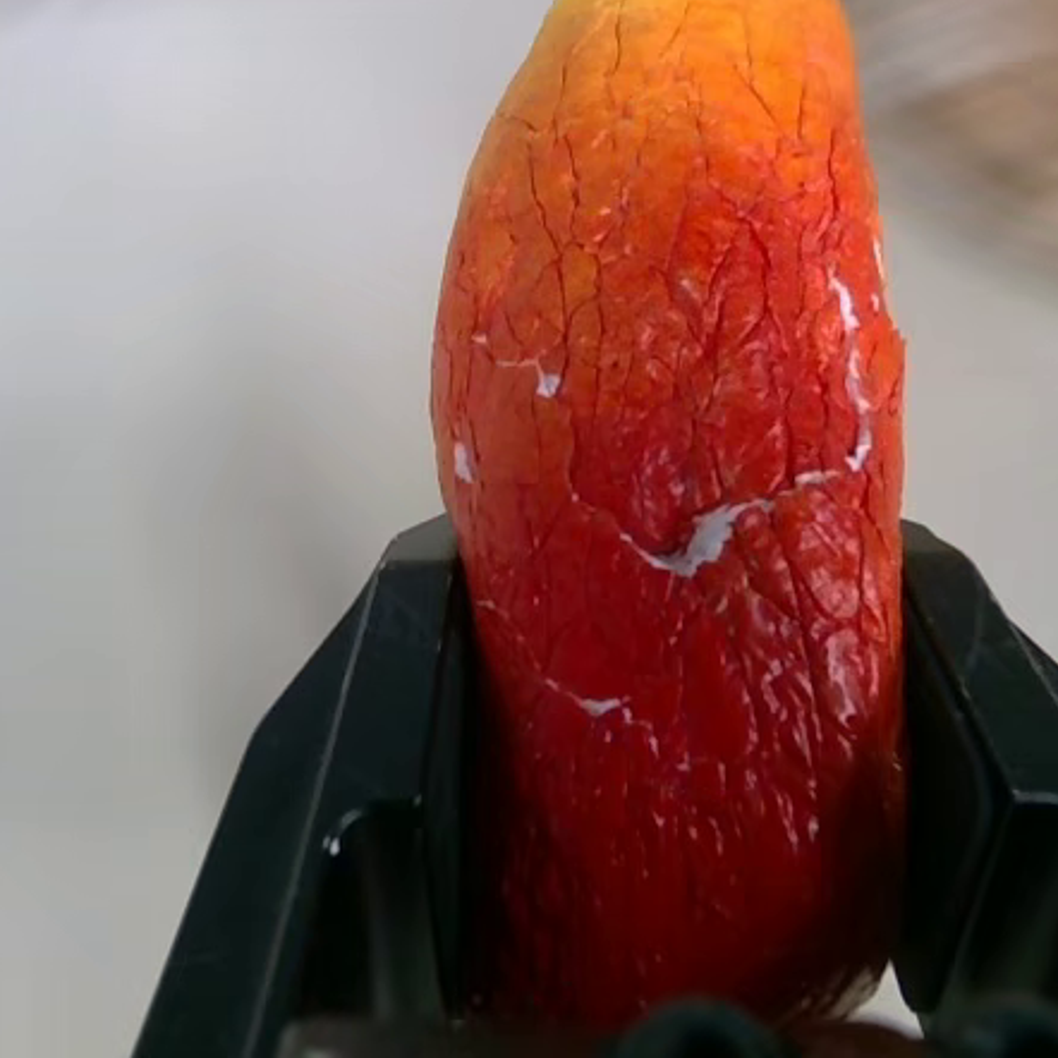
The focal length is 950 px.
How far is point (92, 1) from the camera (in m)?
0.257
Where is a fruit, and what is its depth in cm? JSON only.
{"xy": [673, 487], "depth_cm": 6.3}
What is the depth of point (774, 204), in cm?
6.9
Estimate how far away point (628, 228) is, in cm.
6.9
